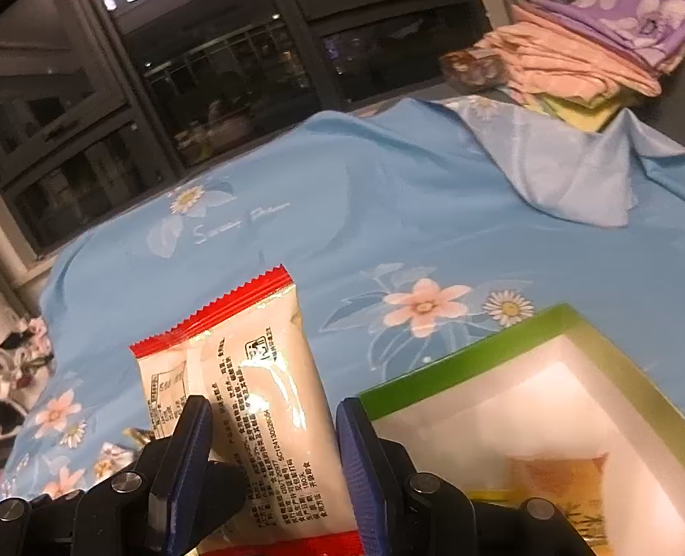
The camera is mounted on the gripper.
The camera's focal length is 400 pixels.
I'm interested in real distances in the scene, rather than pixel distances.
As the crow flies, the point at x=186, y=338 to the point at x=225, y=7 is 1.347 m.
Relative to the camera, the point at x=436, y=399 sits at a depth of 0.323 m.
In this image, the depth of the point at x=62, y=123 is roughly 1.057 m.
